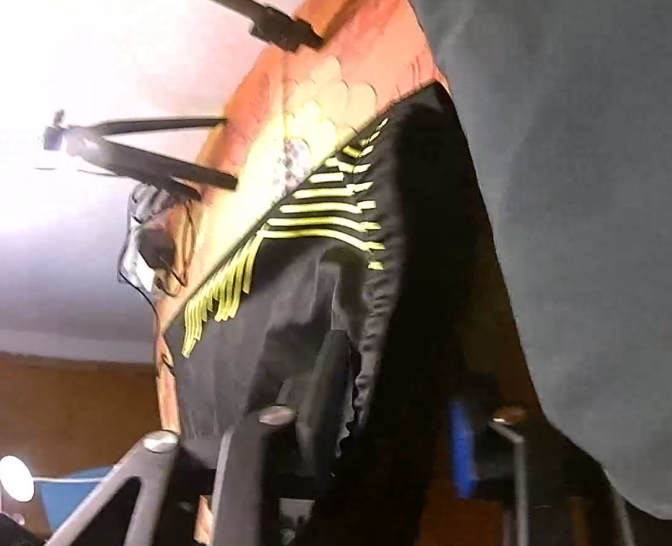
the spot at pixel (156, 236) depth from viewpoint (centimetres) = 55
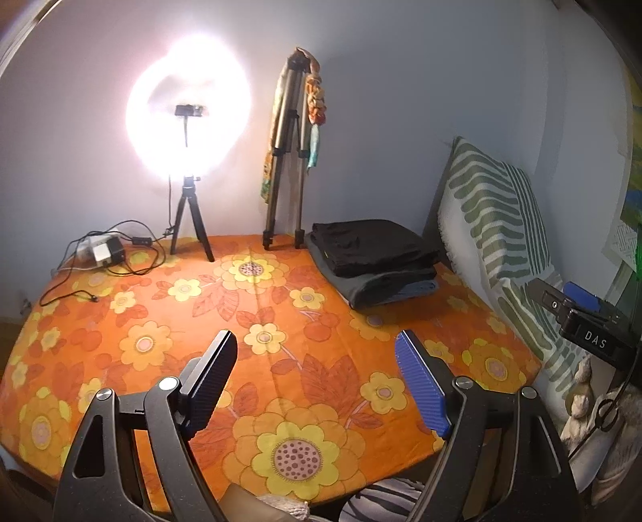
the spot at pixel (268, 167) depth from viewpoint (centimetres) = 56
